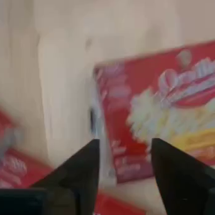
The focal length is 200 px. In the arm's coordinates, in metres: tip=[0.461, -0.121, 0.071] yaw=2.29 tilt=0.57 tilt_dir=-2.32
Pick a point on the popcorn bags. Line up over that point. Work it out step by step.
Popcorn bags: at (199, 104)
Spot straight below the gripper: (122, 148)
Error right in the picture ≈ 0.061 m
Error up in the picture ≈ 0.035 m
Picture right, in the arm's axes = (cos(yaw), sin(yaw)) = (cos(2.29), sin(2.29)) = (-0.659, 0.752)
Picture up, in the arm's axes = (-sin(yaw), cos(yaw)) = (-0.752, -0.659)
Move = error right × picture right + error up × picture up = 0.061 × (-0.659, 0.752) + 0.035 × (-0.752, -0.659) = (-0.067, 0.023) m
Goal = tip + move = (0.461, -0.121) + (-0.067, 0.023) = (0.394, -0.098) m
Length of the move = √((-0.067)² + 0.023²) = 0.071 m
Lined up before the move (within 0.02 m)? 0.071 ≥ 0.02, so no
